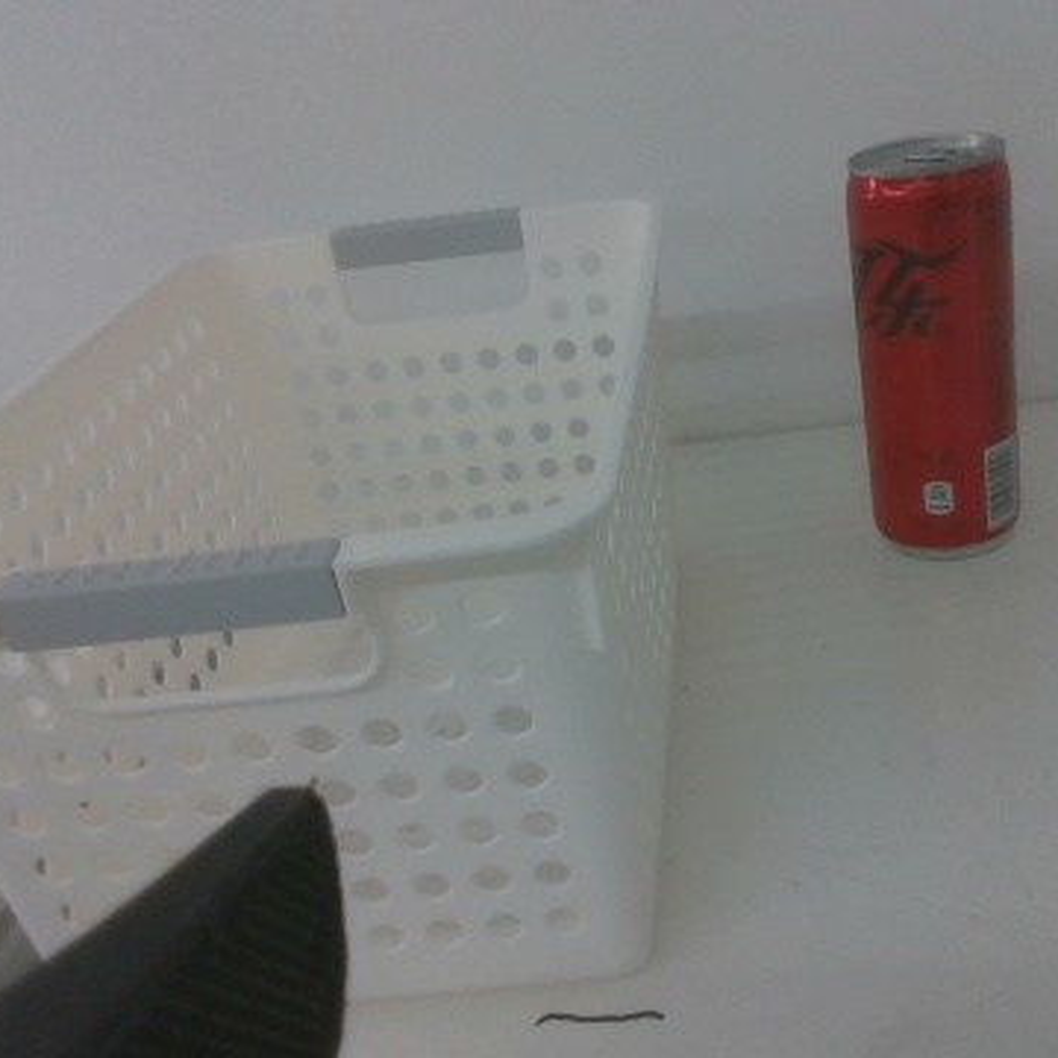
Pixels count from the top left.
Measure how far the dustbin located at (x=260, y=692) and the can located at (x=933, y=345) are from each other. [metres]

about 0.268 m

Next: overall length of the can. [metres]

about 0.151 m

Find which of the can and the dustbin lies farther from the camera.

the can

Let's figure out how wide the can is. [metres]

about 0.053 m

